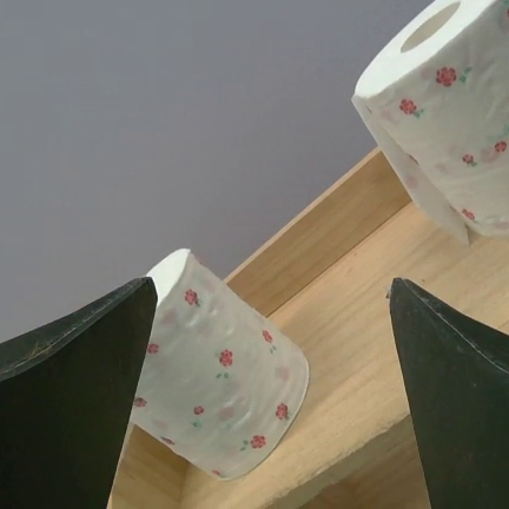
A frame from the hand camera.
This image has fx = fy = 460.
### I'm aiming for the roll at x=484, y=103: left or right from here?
right

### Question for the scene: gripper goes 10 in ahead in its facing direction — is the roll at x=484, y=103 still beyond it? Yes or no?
No

